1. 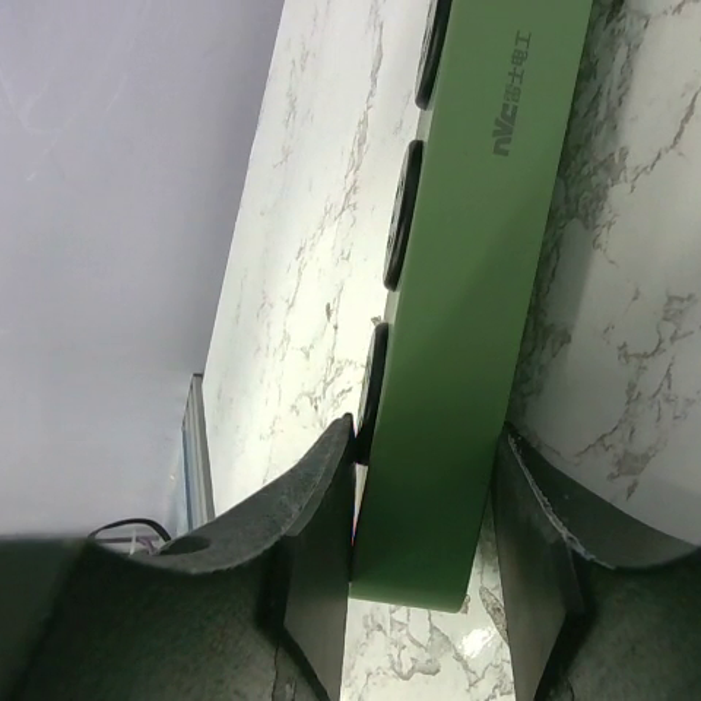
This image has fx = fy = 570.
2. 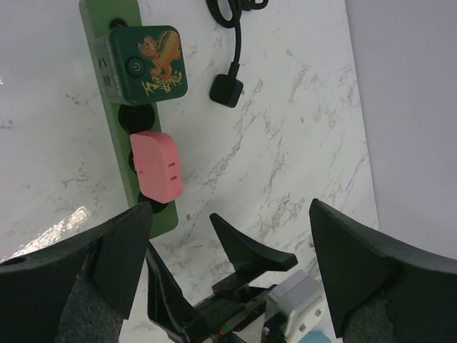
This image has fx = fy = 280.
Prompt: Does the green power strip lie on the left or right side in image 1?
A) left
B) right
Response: B

